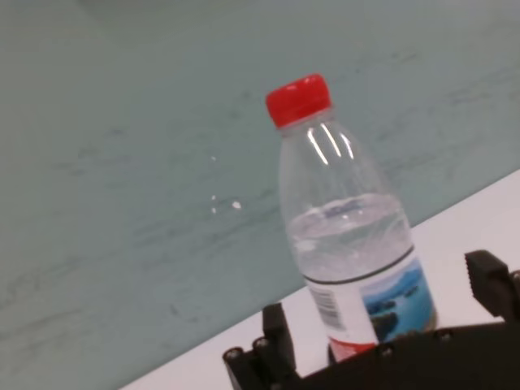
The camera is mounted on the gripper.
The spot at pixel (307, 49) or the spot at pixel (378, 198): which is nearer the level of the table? spot at pixel (378, 198)
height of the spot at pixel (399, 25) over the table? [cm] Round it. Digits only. 25
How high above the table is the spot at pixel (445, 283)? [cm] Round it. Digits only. 0
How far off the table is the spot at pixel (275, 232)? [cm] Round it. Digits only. 7
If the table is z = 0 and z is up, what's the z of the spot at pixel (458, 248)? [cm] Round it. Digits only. 0
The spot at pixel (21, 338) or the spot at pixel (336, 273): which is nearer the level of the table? spot at pixel (21, 338)
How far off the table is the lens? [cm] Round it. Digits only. 23
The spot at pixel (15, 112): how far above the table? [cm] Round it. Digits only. 29
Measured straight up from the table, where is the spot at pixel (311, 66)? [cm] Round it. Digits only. 24
